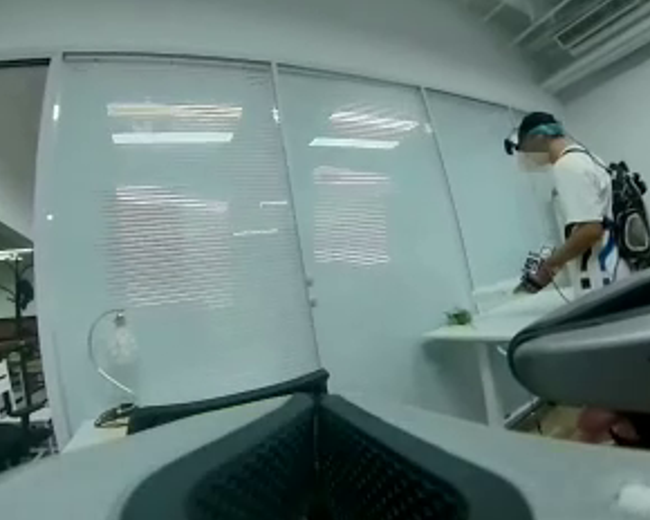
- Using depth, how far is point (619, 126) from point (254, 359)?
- Close to 344.2 cm.
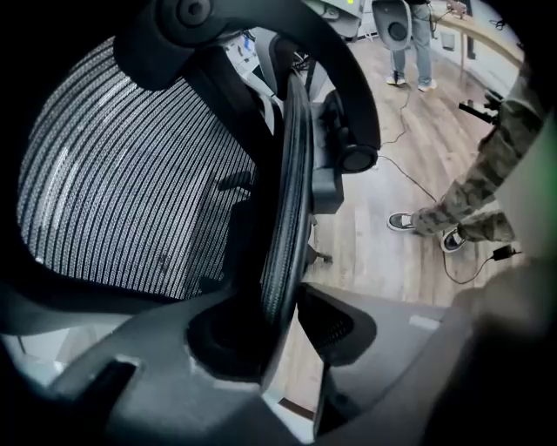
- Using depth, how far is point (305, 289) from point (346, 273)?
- Close to 84.5 cm.
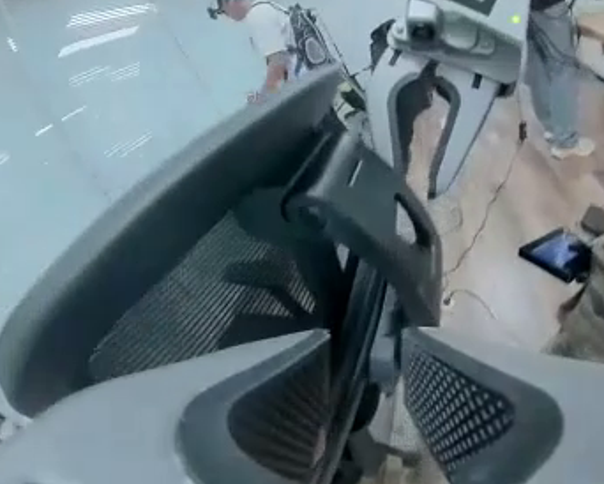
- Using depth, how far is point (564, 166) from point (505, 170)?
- Close to 35.3 cm.
